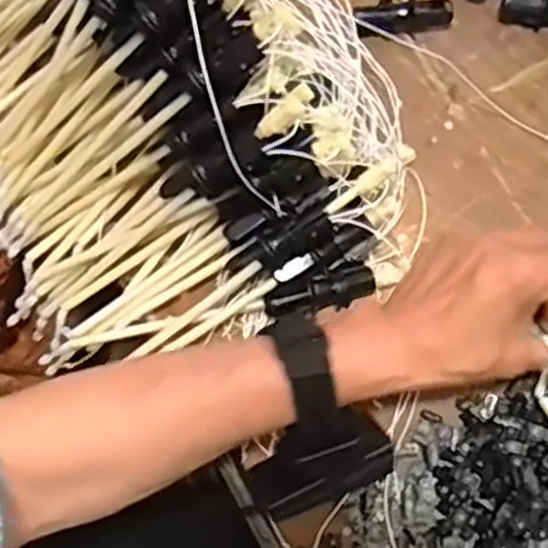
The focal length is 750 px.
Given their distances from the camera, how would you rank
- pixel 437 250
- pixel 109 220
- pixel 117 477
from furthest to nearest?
pixel 109 220
pixel 437 250
pixel 117 477

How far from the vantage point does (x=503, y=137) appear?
487 millimetres

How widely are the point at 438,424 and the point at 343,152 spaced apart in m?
0.166

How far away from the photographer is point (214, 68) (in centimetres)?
40.3

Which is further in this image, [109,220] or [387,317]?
[109,220]

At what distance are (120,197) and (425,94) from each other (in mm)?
209

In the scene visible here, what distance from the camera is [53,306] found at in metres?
0.472

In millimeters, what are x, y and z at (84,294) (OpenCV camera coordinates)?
(-110, 12, 464)

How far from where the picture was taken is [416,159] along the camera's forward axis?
485mm

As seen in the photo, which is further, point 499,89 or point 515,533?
point 499,89

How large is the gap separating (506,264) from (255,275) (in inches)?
5.93

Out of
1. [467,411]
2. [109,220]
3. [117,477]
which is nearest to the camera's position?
[117,477]

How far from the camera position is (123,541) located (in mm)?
515

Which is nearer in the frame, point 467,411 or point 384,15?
point 467,411

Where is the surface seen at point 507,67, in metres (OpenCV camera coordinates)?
(0.160, -0.141, 0.501)

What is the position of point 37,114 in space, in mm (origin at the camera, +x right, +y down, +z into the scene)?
(-138, -94, 470)

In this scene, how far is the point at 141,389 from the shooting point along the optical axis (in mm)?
342

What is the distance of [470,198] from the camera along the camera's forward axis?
0.475 metres

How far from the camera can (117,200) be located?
1.541 feet

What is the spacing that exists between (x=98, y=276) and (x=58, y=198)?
54 millimetres

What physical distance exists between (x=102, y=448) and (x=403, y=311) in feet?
0.504

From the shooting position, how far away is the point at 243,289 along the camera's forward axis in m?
0.448

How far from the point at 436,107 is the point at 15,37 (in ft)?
0.896
